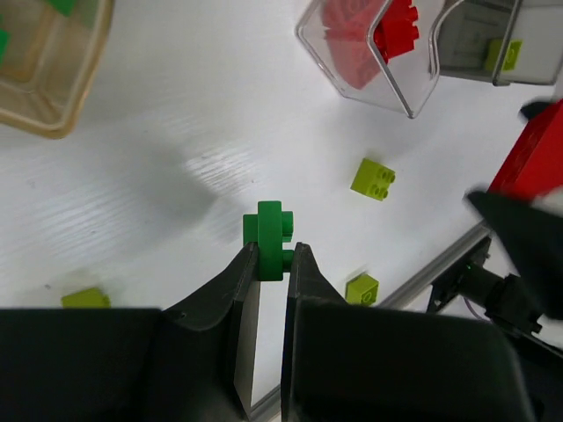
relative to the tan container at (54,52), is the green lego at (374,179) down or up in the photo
Down
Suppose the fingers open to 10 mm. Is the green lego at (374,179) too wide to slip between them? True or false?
True
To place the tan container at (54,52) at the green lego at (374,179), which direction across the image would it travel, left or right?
Right
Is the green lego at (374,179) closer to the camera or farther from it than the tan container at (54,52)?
Farther
